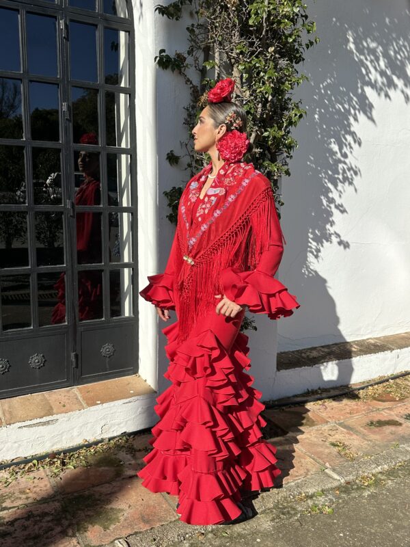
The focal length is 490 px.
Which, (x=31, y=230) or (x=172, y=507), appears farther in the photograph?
(x=31, y=230)

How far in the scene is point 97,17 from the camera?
3.28 m

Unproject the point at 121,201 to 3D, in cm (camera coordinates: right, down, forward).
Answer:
(-62, -54, 362)

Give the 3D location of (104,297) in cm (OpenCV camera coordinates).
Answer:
(-73, 17, 356)

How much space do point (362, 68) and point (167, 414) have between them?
361cm

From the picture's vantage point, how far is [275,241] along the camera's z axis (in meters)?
2.45

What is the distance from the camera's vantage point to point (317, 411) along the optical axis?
3934 millimetres

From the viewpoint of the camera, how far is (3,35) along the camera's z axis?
3.06 metres

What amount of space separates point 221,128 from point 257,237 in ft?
1.93

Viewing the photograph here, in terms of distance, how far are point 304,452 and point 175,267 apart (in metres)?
1.59

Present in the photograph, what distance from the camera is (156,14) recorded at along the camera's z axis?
3.22 m

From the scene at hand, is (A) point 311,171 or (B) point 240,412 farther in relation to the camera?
(A) point 311,171

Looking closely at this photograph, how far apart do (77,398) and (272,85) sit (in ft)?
8.20

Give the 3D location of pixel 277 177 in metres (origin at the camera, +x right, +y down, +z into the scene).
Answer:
(0.54, -0.71, 3.57)

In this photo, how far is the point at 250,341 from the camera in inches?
150

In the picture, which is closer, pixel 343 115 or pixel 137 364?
pixel 137 364

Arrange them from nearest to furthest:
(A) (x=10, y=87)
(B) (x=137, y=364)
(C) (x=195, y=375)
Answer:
(C) (x=195, y=375) → (A) (x=10, y=87) → (B) (x=137, y=364)

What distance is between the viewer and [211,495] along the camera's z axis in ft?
7.88

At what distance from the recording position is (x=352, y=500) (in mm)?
2799

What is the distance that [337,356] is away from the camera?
4.45m

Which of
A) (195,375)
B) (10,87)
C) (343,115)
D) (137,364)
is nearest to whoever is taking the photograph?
(195,375)

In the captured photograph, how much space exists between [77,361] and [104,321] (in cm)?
34

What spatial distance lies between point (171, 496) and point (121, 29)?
306cm
